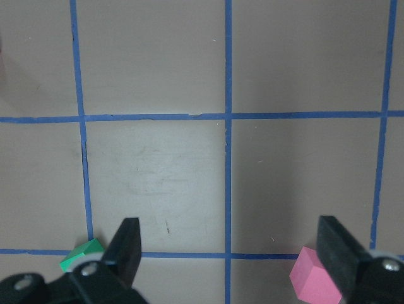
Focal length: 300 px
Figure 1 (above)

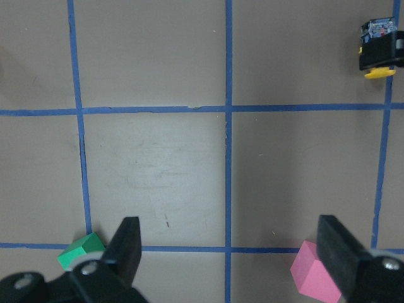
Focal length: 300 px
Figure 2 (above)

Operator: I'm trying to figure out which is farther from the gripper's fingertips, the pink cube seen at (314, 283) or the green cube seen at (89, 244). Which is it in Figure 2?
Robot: The green cube
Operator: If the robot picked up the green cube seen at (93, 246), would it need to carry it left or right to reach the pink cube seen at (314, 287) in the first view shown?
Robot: Right
